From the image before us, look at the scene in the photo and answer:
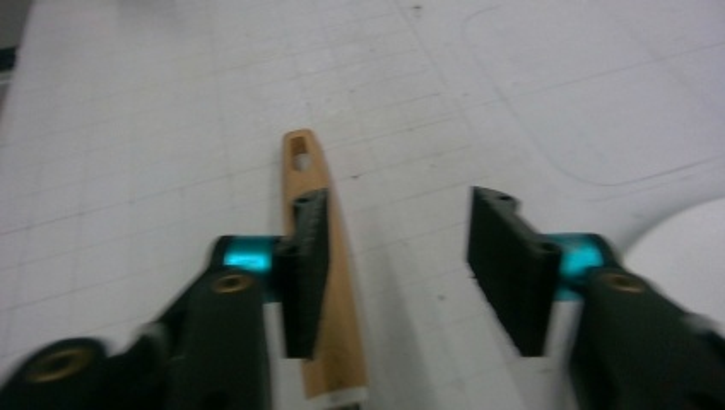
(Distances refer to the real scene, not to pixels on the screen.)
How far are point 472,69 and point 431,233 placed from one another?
0.108 meters

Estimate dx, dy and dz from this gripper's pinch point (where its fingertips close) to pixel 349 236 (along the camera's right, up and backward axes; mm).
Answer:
(-14, -7, -48)

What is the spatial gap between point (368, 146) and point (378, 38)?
3.40 inches

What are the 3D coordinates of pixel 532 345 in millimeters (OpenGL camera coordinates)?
(34, -28, -74)

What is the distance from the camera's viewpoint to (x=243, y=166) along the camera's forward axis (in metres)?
0.183

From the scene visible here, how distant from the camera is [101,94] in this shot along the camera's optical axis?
0.708 ft

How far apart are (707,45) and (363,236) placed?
8.83 inches

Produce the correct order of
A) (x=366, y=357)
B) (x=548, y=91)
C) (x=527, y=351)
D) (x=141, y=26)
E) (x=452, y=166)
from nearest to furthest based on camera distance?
(x=527, y=351) → (x=366, y=357) → (x=452, y=166) → (x=548, y=91) → (x=141, y=26)

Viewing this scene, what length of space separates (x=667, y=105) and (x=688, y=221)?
7.1 cm

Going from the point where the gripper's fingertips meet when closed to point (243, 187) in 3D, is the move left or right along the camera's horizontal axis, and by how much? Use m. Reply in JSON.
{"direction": "left", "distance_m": 0.065}

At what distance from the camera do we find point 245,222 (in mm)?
166

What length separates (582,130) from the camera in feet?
0.598

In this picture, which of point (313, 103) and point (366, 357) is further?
point (313, 103)

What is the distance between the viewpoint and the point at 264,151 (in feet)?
0.613

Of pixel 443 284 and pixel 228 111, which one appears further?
pixel 228 111

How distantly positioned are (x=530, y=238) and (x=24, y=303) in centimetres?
19.5

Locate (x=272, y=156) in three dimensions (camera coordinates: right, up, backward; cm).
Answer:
(-4.4, 2.4, -18.5)

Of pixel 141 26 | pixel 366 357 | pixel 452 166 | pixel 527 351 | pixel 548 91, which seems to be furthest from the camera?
pixel 141 26

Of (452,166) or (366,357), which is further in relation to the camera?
(452,166)

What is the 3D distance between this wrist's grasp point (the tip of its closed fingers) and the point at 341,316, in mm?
47

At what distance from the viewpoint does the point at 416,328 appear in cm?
13.9

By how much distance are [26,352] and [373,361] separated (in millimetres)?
134

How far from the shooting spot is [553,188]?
16.6 cm

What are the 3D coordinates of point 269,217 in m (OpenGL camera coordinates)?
(-0.042, -0.006, -0.167)

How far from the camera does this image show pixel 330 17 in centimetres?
24.3

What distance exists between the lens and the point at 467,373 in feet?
0.426

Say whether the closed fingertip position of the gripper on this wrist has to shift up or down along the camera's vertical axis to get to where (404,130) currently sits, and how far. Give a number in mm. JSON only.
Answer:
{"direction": "up", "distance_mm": 44}
